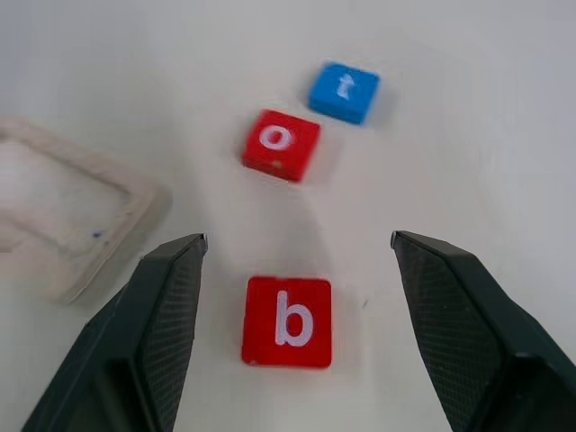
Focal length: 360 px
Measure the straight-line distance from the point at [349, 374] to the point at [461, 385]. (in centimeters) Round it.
Approximately 6cm.
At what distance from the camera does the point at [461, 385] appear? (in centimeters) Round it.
Somewhere near 7cm.
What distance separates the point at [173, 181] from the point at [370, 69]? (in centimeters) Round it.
Around 13cm, point to point.
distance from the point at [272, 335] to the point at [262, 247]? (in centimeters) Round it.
Best guess: 4cm.
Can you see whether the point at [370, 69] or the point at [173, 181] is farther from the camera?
The point at [370, 69] is farther.
